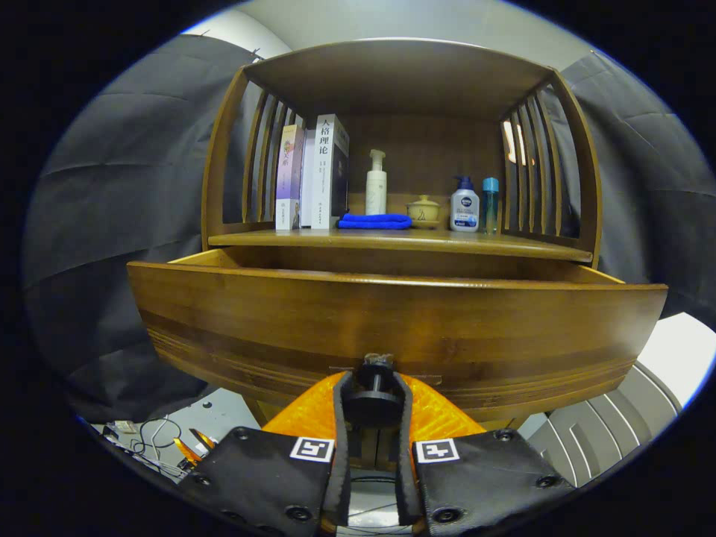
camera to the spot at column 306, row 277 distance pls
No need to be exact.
~0.14 m
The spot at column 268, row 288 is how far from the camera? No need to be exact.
~0.15 m
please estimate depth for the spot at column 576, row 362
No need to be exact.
~0.13 m
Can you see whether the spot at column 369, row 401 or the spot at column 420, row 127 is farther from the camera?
The spot at column 420, row 127
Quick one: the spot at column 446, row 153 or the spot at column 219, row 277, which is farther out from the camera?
The spot at column 446, row 153
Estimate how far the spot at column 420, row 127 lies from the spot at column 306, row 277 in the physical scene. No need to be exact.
~0.60 m
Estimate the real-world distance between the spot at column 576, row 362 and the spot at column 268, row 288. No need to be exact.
~0.25 m
